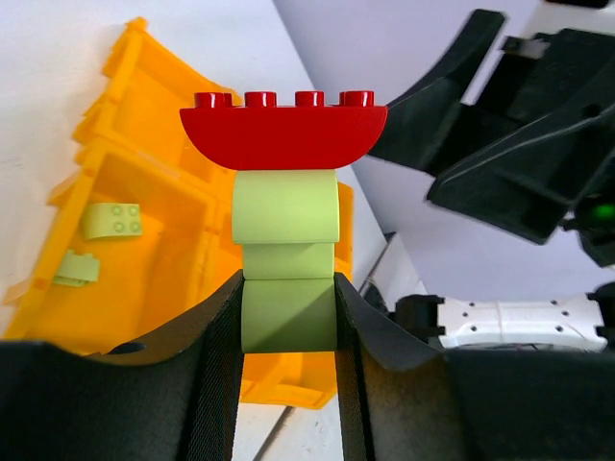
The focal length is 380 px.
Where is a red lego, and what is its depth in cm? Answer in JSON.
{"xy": [288, 130], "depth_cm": 11.1}
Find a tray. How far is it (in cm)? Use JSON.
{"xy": [144, 163], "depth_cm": 31.8}
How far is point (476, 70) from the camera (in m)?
0.220
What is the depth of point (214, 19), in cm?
55.3
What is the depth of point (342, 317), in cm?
10.9
